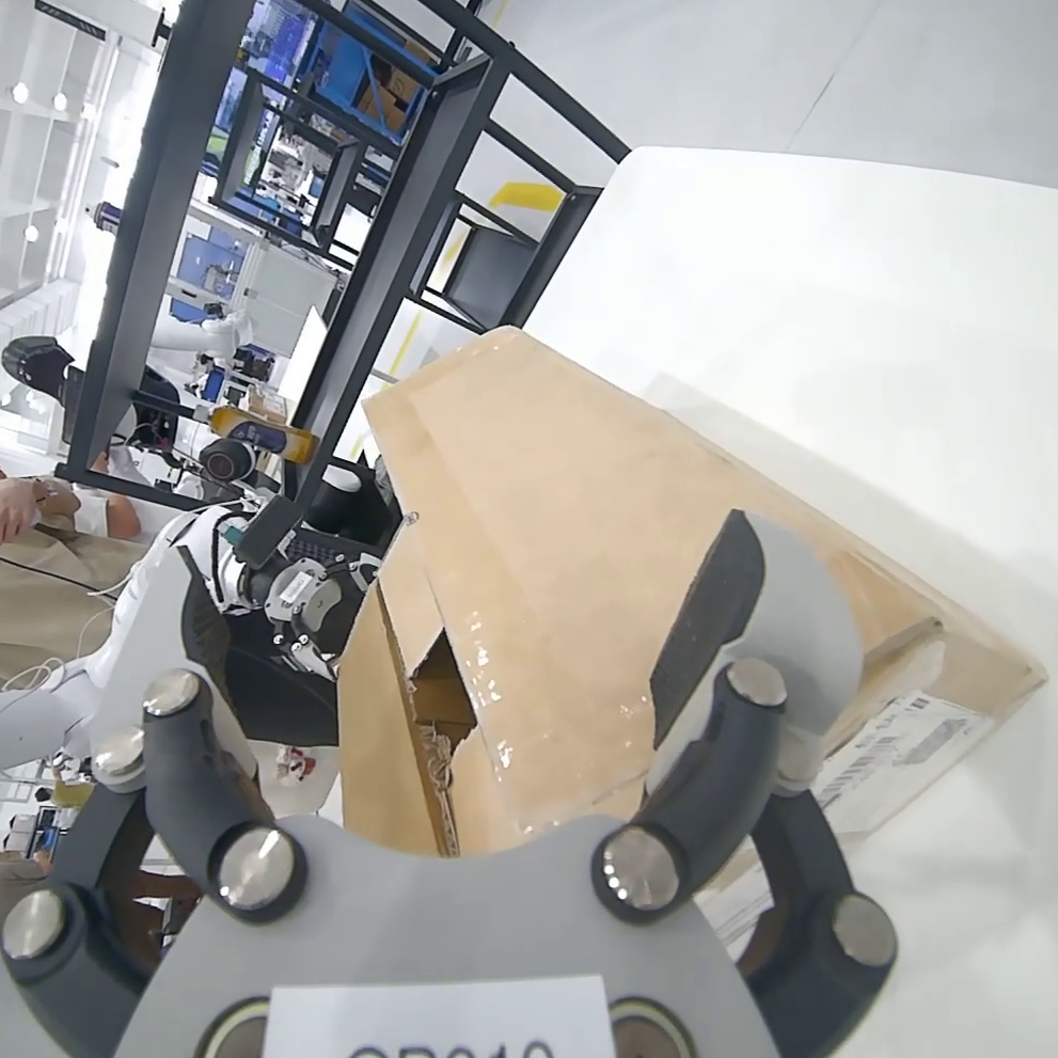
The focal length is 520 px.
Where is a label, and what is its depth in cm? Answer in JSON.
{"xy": [515, 1016], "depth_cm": 4.7}
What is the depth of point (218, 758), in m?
0.072
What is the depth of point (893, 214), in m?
0.314
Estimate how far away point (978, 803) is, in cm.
21.0
